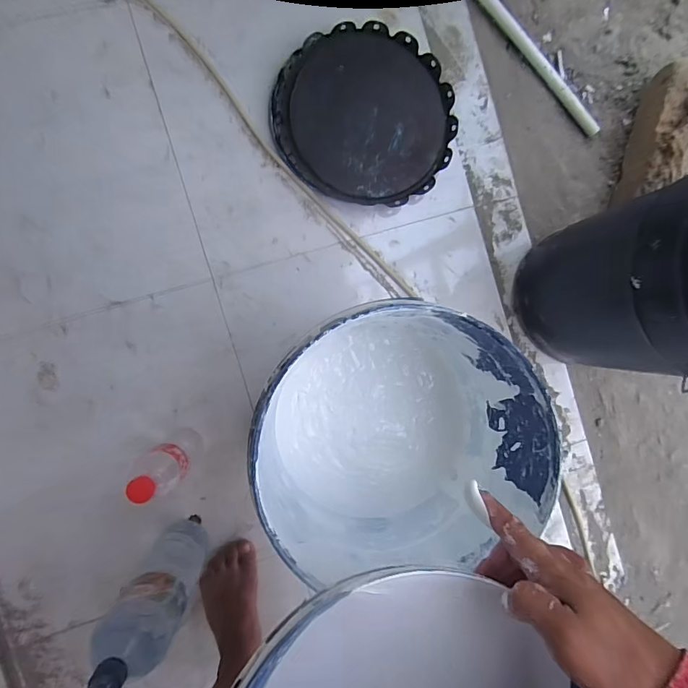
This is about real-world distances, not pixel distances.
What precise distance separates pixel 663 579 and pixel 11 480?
1204mm

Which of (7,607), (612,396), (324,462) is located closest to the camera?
(324,462)

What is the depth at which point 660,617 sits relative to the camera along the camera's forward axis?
0.84m

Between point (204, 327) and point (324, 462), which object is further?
point (204, 327)

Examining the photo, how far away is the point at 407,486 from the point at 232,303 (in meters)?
0.41

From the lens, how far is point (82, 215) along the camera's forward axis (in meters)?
0.70

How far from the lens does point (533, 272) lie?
75.5cm

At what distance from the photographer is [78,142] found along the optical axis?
0.70 meters

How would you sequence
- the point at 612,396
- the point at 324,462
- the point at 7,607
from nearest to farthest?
1. the point at 324,462
2. the point at 7,607
3. the point at 612,396

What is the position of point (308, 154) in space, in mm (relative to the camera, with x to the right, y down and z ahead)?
(-61, -321, 720)

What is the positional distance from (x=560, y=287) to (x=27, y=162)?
88.1 centimetres

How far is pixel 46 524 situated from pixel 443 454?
2.085ft

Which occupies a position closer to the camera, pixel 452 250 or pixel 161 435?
pixel 161 435

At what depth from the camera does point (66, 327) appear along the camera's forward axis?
28.09 inches

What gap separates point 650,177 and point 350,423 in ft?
2.19

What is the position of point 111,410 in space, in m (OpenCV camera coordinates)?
(-0.384, 0.109, 0.703)

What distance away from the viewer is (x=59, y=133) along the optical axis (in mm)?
693

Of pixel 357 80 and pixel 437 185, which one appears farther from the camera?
pixel 437 185

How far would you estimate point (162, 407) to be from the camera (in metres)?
0.72

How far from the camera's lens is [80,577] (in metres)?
0.69

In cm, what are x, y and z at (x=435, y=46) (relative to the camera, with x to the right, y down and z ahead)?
(16.7, -54.4, 77.9)

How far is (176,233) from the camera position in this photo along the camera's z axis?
723 mm

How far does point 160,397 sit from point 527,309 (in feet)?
2.22
